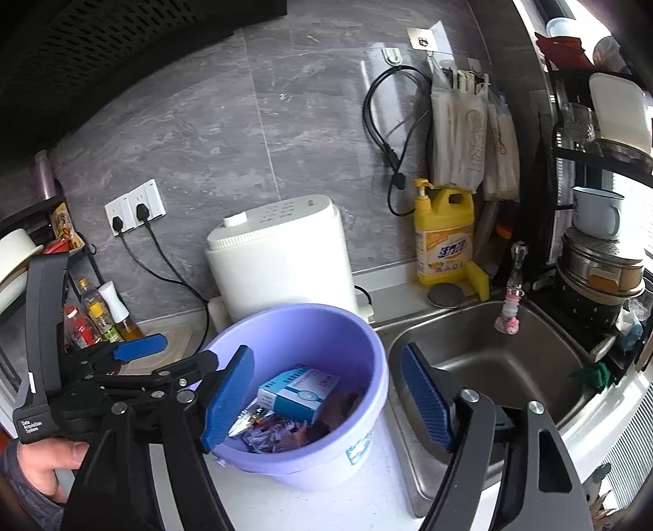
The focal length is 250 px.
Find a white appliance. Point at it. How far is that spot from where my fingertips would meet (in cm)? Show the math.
Where the fingertips would meet: at (328, 349), depth ≈ 12.9 cm
White appliance: at (284, 251), depth ≈ 30.0 cm
Ahead = object depth − fingertip depth = 30.0 − 12.9 = 17.1 cm
Right of the fingertips ≈ -5.2 cm
Down from the fingertips ≈ -7.1 cm
Total distance = √(ahead² + right² + down²) = √(17.1² + (-5.2)² + (-7.1)²) = 19.2 cm
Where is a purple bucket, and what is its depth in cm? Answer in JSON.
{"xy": [332, 340], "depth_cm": 29.0}
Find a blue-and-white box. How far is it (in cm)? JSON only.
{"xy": [296, 395], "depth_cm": 23.4}
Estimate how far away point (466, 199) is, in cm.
45.9
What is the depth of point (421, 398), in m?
0.08
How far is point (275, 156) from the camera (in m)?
0.45
